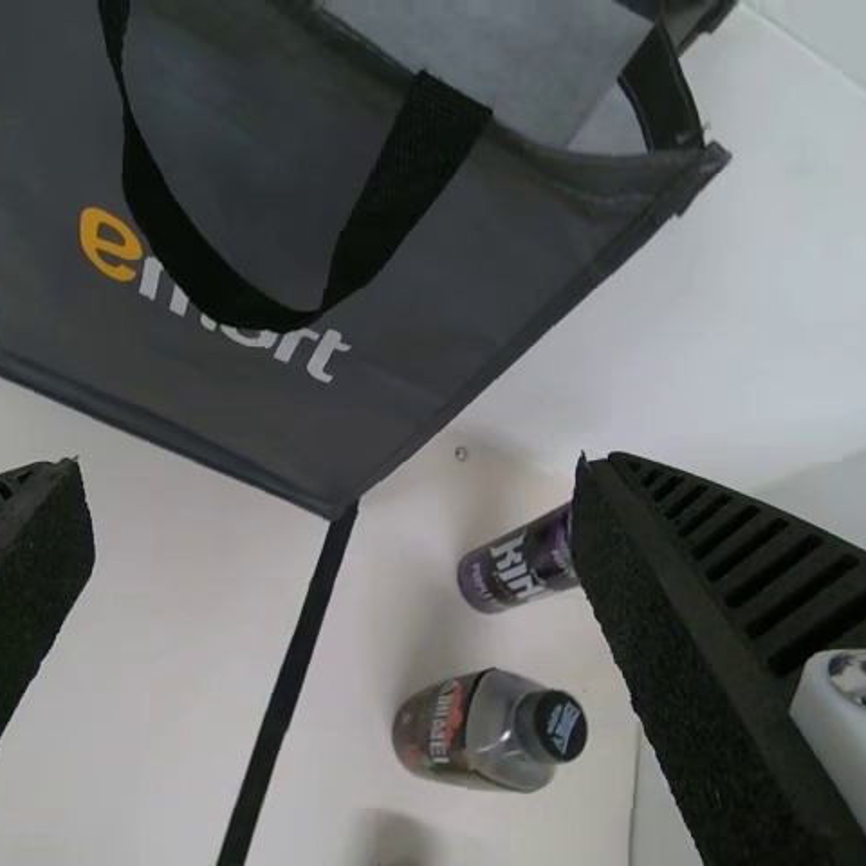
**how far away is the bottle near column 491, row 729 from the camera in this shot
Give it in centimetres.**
41.9 cm

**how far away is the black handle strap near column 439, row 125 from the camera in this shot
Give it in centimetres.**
22.9 cm

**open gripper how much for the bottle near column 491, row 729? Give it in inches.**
2.7 in

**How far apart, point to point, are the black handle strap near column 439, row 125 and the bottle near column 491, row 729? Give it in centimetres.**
33.8 cm

